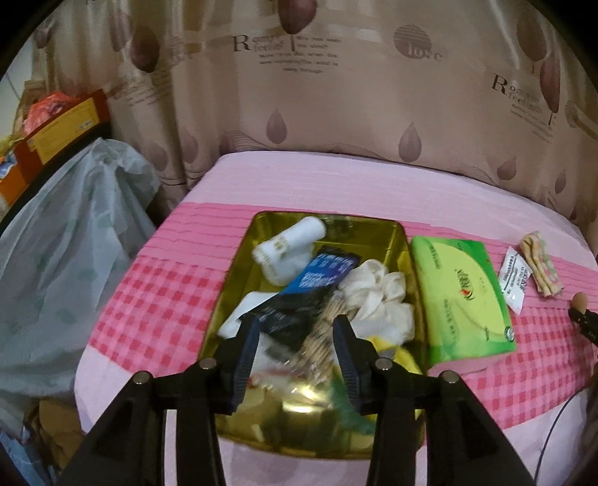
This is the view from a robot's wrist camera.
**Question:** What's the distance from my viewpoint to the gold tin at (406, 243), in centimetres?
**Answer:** ~21.7 centimetres

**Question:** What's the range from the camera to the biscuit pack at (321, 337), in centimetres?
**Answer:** ~16.5 centimetres

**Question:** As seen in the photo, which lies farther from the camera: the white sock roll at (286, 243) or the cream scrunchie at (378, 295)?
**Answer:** the white sock roll

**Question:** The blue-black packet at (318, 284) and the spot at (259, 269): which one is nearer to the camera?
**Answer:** the blue-black packet at (318, 284)

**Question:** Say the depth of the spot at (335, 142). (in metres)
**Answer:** ~0.432 metres

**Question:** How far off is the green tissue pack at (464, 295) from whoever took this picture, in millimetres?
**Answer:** ~153 millimetres

